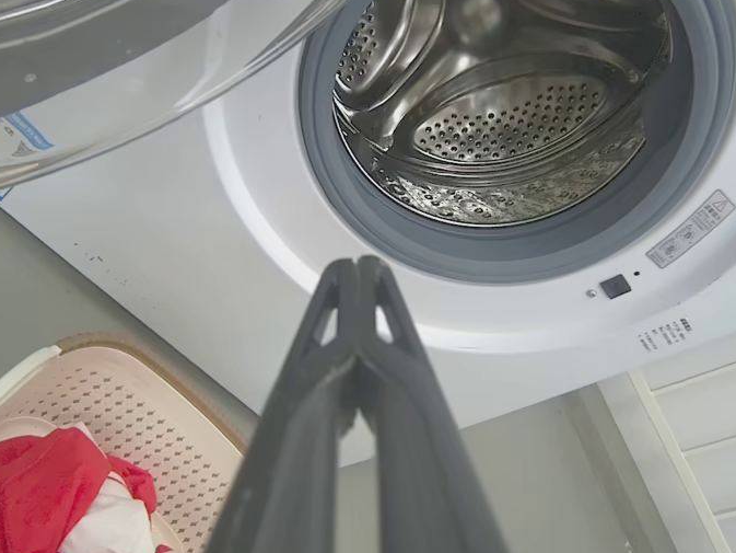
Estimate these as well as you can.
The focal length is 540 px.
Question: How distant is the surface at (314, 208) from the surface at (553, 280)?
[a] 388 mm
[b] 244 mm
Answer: [b]

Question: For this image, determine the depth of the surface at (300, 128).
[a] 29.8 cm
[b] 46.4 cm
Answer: [b]

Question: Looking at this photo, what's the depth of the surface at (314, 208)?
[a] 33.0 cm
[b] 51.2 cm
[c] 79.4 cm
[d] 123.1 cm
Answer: [b]

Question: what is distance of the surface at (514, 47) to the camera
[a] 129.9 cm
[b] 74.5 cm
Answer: [b]

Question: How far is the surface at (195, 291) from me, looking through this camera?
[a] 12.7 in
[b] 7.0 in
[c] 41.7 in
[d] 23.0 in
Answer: [d]

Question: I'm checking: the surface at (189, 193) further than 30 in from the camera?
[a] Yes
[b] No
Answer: [b]

